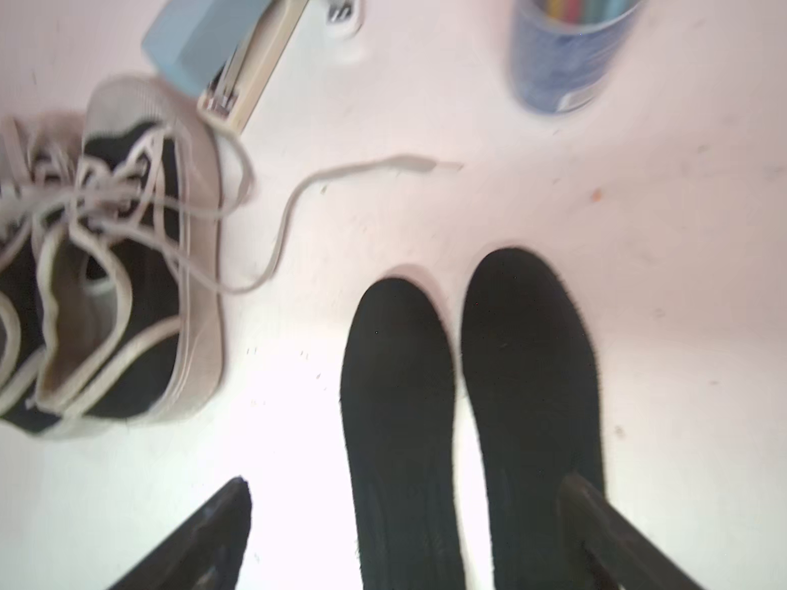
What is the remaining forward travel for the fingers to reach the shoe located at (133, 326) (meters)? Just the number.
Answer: 0.111
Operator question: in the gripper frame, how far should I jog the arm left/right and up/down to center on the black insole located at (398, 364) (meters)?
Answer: left by 0.008; down by 0.049
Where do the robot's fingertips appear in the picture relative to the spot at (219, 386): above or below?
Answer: below
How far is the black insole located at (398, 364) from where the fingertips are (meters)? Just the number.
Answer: 0.134
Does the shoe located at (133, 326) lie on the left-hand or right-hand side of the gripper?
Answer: left
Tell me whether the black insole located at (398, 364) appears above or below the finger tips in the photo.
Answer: above
